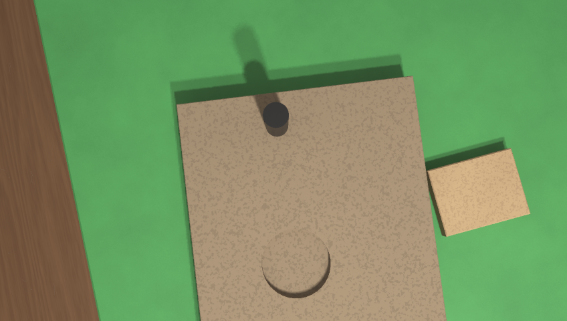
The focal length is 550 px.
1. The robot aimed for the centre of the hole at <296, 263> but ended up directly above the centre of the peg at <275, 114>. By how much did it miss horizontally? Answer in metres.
0.11
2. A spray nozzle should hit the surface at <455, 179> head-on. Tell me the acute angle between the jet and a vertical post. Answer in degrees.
0
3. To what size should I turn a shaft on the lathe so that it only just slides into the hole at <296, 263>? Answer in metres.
0.05
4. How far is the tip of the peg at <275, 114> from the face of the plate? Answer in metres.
0.06
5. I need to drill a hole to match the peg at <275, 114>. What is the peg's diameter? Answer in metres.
0.02
